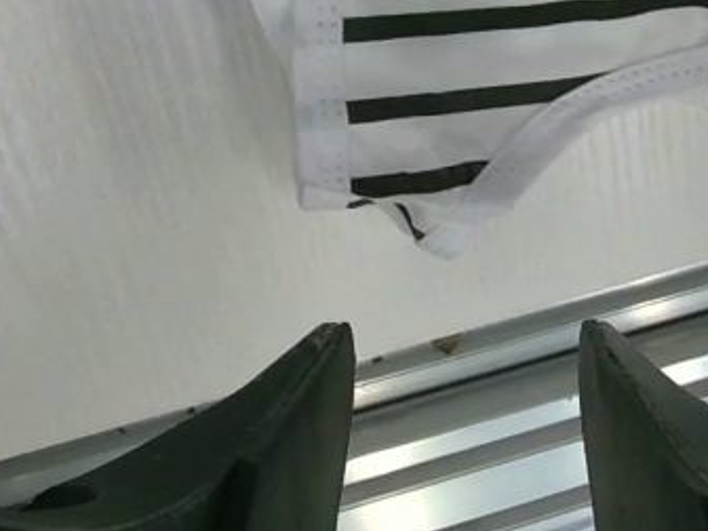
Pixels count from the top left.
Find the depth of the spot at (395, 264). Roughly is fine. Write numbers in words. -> Nine inches
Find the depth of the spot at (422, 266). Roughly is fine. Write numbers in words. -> Nine inches
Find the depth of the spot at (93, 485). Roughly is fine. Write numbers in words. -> Three inches
